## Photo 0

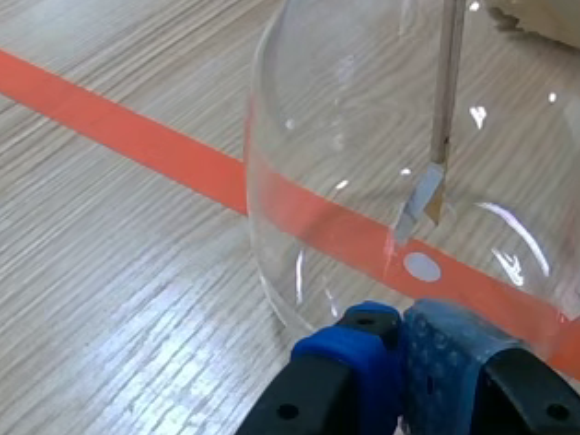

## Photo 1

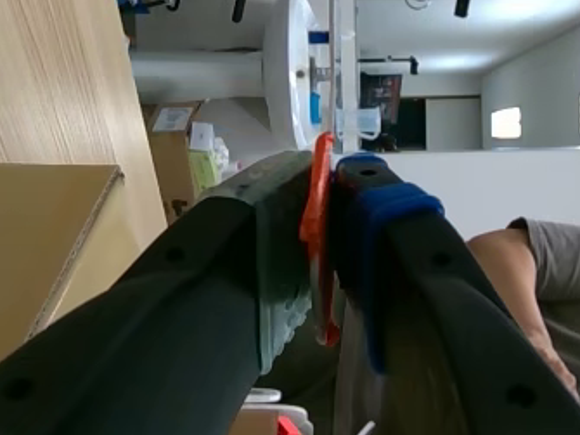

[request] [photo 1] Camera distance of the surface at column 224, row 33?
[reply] approximately 237.4 cm
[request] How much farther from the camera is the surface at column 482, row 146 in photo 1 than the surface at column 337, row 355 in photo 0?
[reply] 242.8 cm
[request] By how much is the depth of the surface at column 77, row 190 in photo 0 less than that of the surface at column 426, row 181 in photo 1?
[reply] 221.7 cm
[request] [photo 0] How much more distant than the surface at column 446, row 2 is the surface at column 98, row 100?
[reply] approximately 14.9 cm
